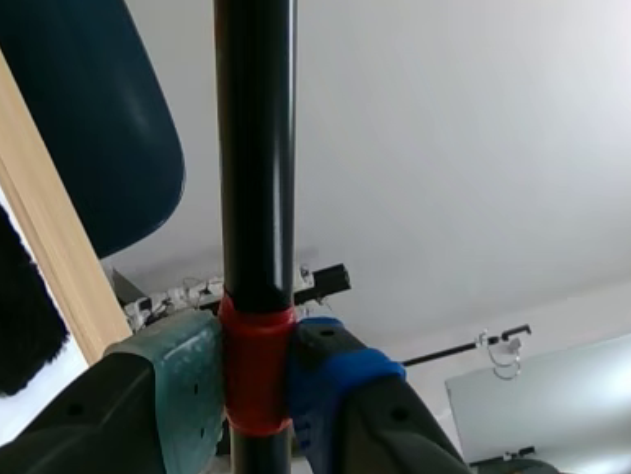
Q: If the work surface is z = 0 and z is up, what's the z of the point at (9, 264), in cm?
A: 8.1 cm.
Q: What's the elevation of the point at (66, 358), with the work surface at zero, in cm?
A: 8.5 cm.
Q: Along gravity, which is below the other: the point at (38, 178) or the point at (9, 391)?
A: The point at (38, 178).
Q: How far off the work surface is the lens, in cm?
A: 31.3 cm.
